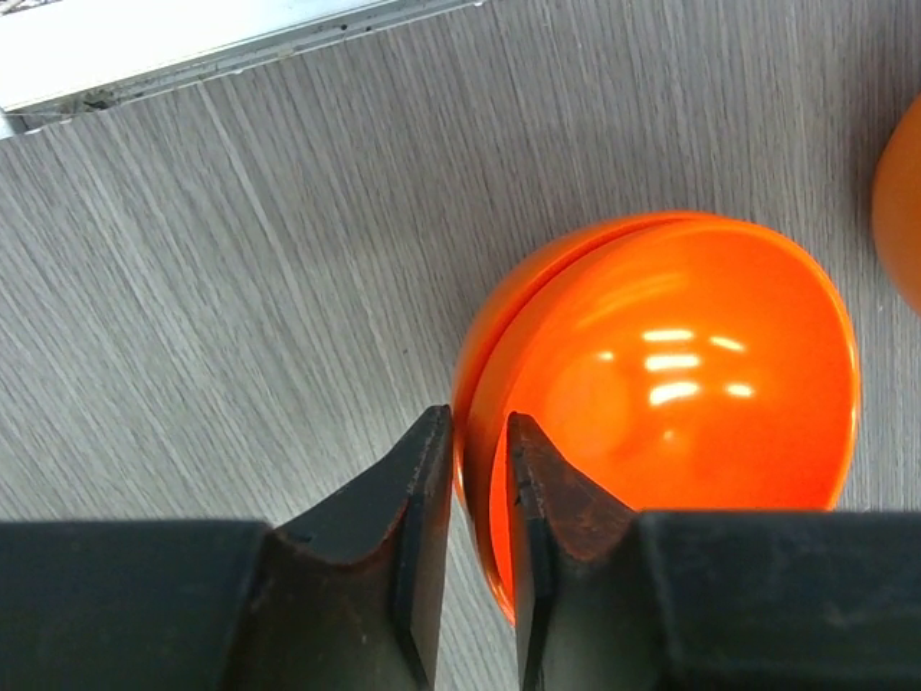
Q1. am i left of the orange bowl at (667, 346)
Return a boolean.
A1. True

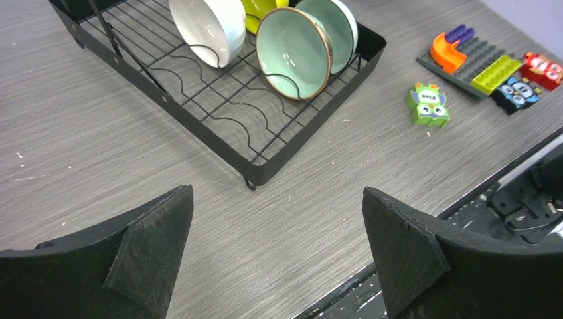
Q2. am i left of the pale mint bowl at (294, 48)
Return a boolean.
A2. True

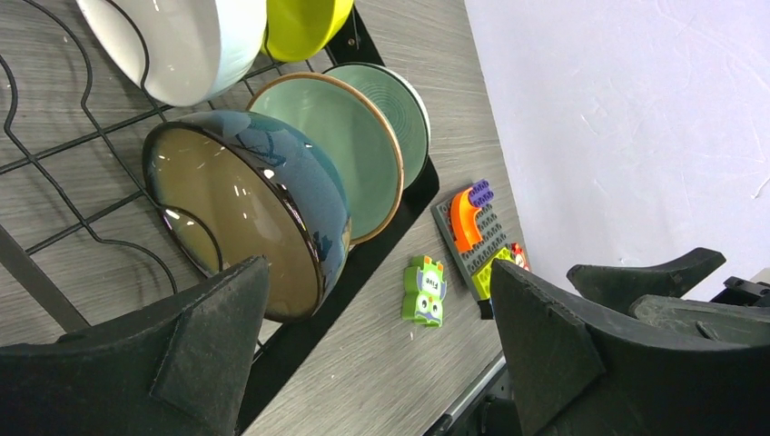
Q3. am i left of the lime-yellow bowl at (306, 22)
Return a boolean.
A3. False

